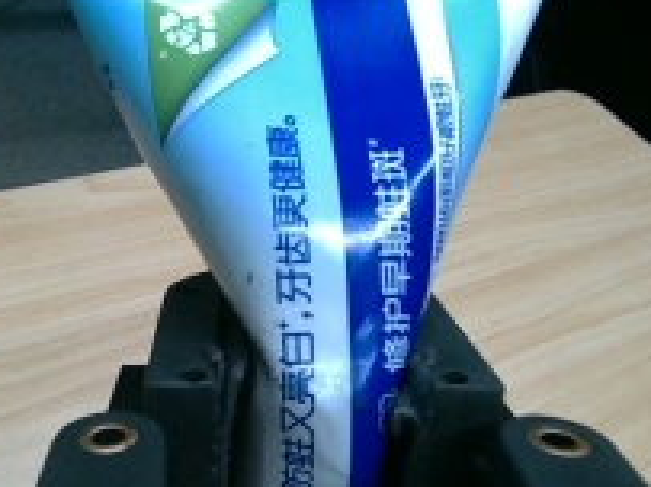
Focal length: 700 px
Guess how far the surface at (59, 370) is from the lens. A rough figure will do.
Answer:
11 inches
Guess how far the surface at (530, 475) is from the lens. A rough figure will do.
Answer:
3 inches
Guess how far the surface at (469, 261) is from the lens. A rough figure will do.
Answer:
15 inches
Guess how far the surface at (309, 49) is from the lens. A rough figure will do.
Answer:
3 inches
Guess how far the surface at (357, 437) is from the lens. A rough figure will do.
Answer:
3 inches
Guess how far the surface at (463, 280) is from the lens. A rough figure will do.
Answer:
15 inches
